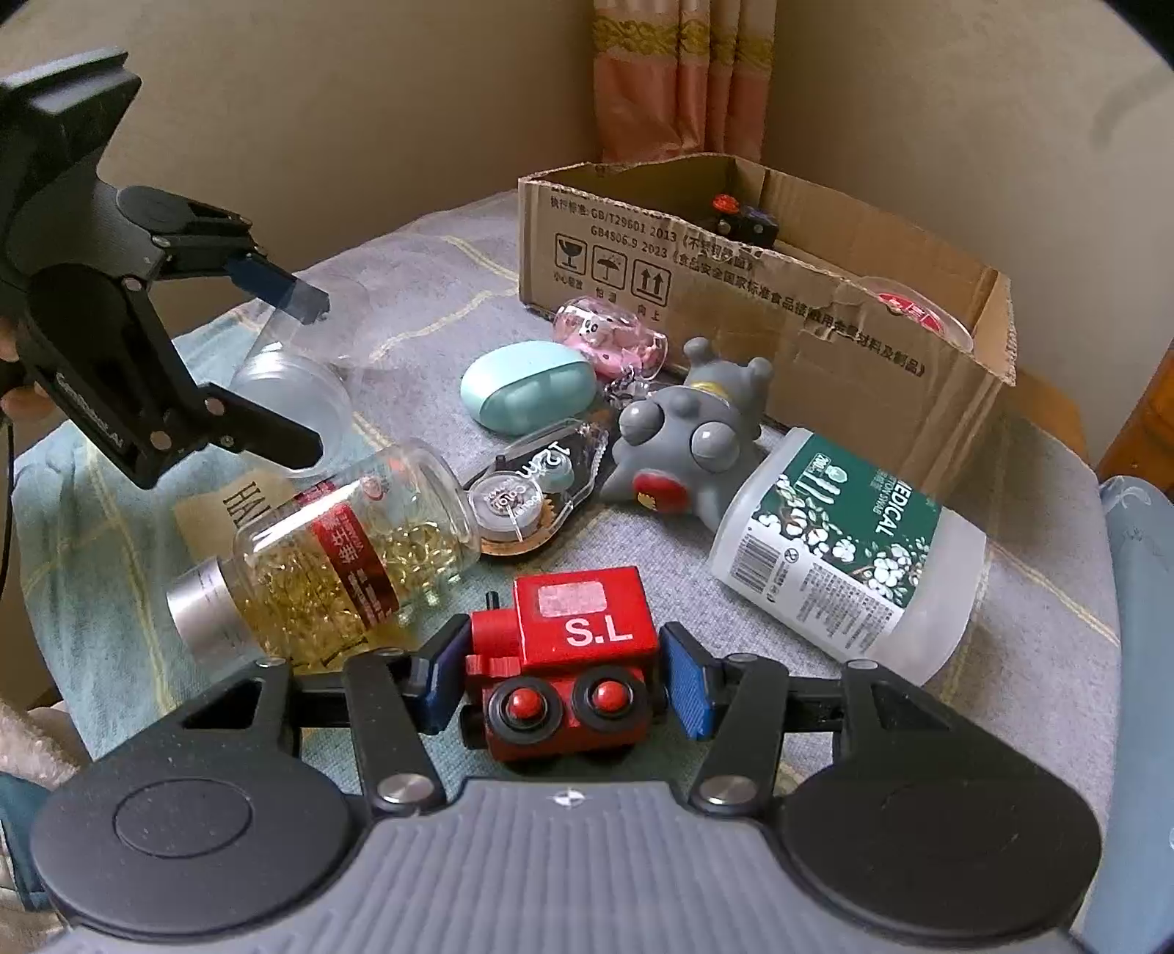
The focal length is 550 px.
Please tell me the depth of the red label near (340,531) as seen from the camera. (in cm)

Roughly 13.8 cm.

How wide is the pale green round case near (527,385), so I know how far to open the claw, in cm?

Roughly 5.7 cm.

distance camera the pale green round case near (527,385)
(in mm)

Roughly 222 mm.

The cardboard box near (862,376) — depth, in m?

Roughly 0.195 m.

